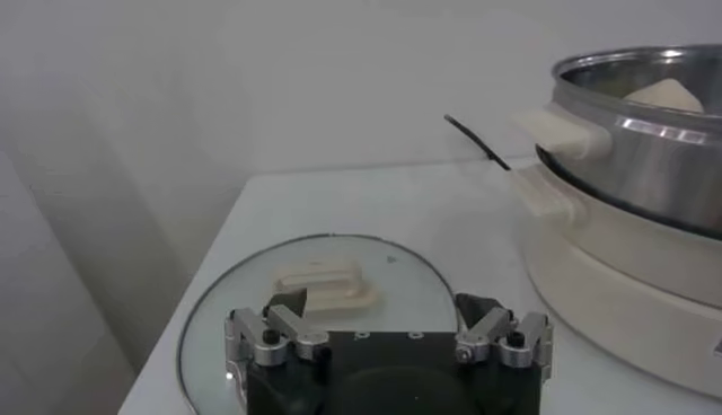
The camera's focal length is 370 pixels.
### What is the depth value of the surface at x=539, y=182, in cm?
Approximately 34.3 cm

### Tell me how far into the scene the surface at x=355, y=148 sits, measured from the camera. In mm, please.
Approximately 673 mm

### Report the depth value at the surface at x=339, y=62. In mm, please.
Approximately 598 mm

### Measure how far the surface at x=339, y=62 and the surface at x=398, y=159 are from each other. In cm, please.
Approximately 19.9 cm

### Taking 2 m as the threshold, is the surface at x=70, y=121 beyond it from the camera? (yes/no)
No

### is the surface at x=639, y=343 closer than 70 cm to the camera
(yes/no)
Yes

